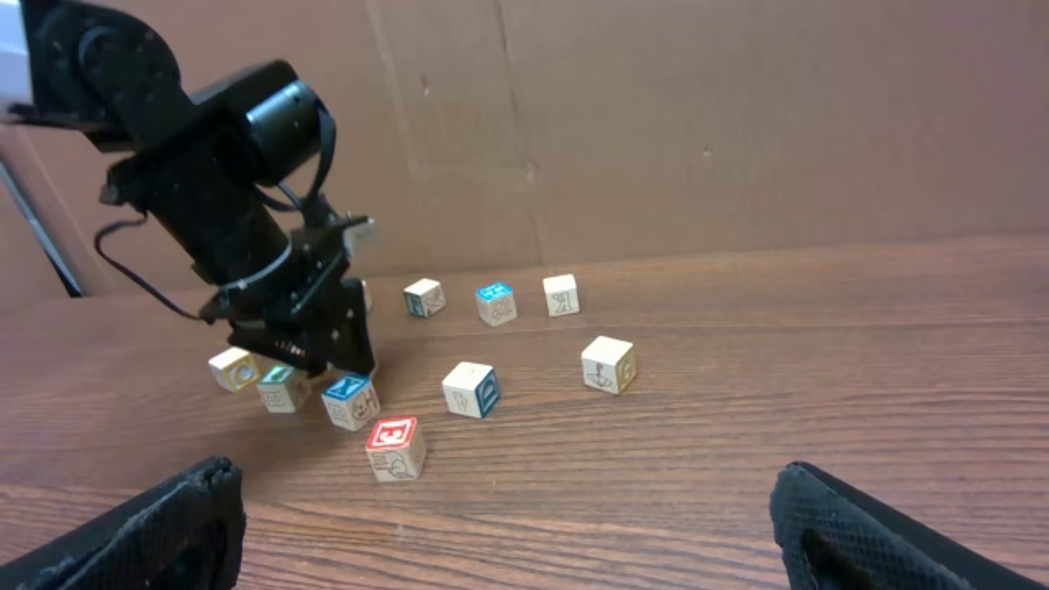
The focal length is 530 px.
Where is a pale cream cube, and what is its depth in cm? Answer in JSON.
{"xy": [235, 369], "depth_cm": 50.4}
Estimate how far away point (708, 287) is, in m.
0.524
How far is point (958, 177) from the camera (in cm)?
50.6
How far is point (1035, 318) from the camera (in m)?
0.392
